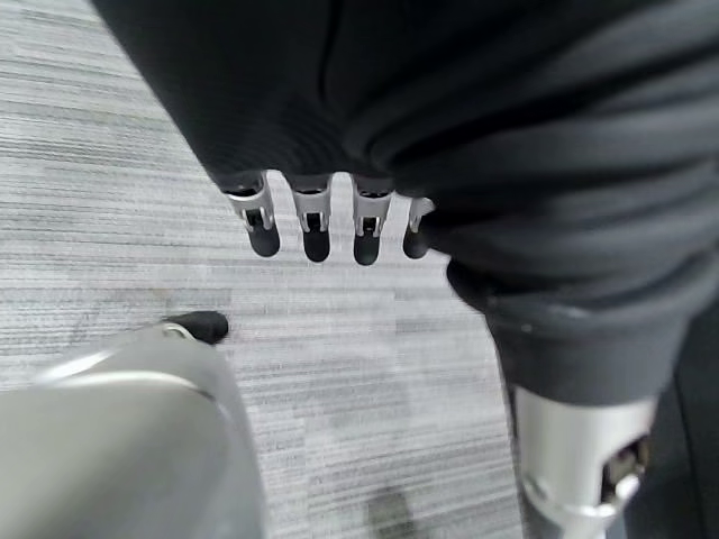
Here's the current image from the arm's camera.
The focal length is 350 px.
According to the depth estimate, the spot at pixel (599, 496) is 9 centimetres from the camera.
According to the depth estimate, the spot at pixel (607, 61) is 4 centimetres from the camera.
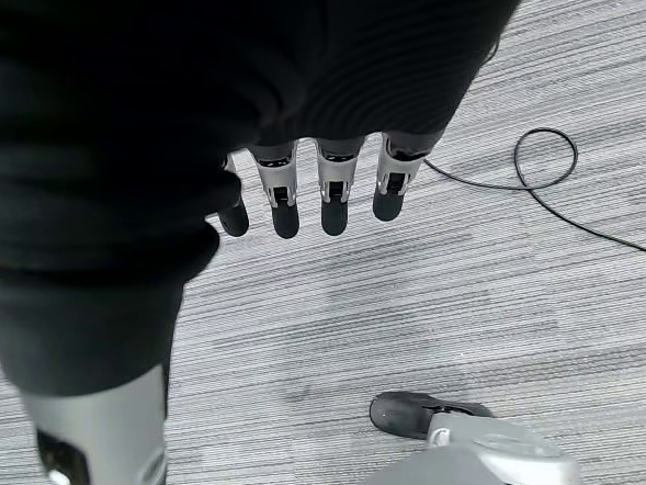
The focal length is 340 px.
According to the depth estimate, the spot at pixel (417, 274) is 62 centimetres from the camera.
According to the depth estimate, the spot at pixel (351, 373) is 61 centimetres from the camera.
